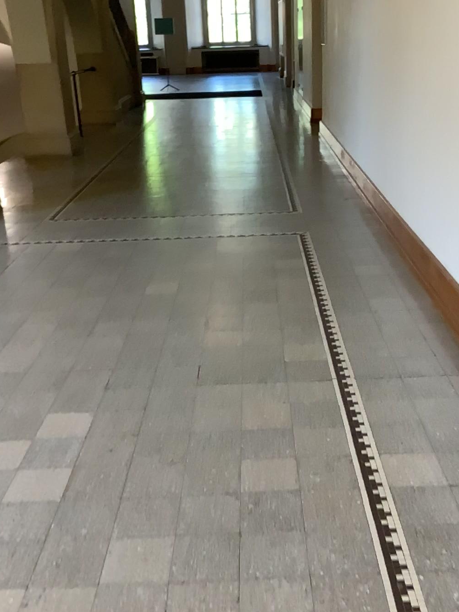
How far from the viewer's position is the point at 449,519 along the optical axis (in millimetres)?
2298

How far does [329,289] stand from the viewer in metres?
4.32

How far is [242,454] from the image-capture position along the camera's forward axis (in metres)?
2.72

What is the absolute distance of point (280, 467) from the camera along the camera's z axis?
262 cm

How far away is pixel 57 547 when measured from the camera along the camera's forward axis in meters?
2.29

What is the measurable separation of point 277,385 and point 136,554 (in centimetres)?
116

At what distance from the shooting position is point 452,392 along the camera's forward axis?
3079 millimetres

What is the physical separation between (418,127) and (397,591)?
306cm

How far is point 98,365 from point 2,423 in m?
0.60

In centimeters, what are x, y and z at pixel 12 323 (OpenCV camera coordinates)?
(-117, 9, 403)

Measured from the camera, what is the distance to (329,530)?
2.29 m

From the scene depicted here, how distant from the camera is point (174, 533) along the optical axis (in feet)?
7.59

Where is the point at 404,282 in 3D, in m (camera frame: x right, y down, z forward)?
(1.06, -0.14, 4.38)

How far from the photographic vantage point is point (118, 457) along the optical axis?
274 centimetres

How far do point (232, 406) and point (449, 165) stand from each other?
68.1 inches

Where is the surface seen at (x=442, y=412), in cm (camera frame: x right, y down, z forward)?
(85, 43, 291)
